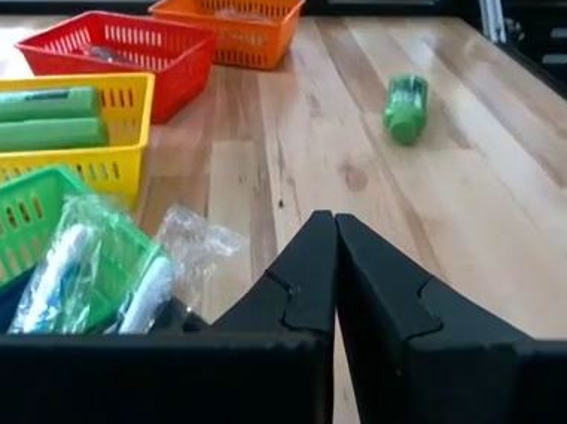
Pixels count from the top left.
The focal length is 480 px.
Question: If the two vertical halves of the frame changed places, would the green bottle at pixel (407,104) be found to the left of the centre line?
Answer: yes

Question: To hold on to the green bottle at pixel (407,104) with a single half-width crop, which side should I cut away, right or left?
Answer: left

